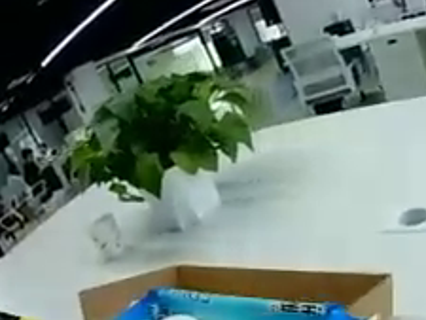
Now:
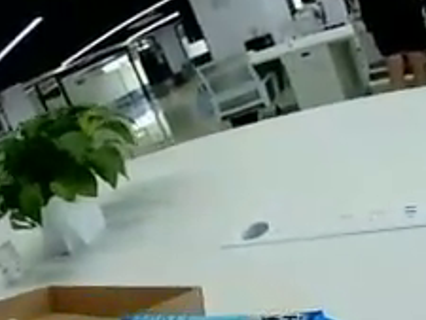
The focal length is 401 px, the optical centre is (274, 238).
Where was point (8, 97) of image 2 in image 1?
[79, 75]
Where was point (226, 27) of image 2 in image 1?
[304, 11]
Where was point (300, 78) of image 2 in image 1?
[386, 65]
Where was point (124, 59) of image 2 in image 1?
[196, 41]
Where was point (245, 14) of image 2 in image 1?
out of view
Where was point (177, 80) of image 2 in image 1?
[250, 64]
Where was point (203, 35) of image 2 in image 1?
[280, 18]
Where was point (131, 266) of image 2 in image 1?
[267, 247]
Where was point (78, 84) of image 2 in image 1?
[149, 65]
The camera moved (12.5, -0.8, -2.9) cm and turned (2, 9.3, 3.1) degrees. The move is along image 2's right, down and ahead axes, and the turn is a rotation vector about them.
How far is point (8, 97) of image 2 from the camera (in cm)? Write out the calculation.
Match in image 1: (79, 75)
Lens distortion: too large to triangulate
Estimated depth ≈ 523.3 cm
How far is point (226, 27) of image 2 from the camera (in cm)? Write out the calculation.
Match in image 1: (304, 11)
Lens distortion: too large to triangulate
Estimated depth ≈ 509.2 cm
